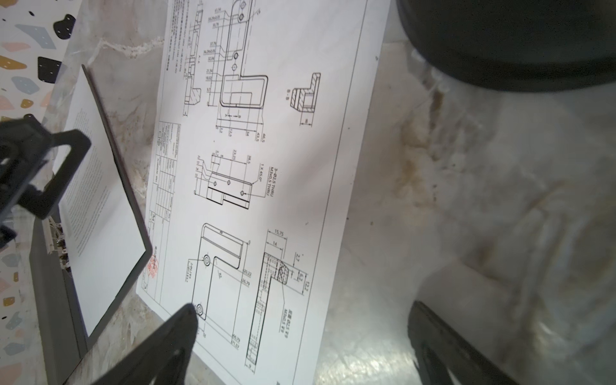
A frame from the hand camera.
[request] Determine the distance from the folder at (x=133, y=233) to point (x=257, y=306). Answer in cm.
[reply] 17.8cm
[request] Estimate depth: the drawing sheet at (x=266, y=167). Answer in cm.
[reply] 13.8cm
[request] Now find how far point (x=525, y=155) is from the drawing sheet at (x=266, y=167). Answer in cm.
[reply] 12.0cm
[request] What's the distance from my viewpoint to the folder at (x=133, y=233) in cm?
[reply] 23.1cm
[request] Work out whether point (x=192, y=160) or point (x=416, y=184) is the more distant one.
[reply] Point (x=192, y=160)
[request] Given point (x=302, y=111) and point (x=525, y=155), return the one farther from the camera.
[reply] Point (x=302, y=111)
